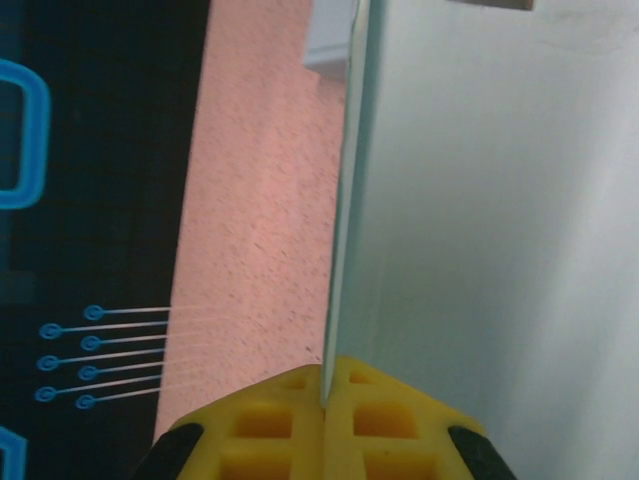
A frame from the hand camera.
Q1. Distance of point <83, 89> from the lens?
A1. 37.9cm

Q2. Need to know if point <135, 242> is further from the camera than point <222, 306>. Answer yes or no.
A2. Yes

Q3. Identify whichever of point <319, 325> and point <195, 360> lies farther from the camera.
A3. Point <195, 360>

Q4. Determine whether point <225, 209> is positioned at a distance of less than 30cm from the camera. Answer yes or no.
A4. No

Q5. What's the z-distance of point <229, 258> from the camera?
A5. 37.0cm

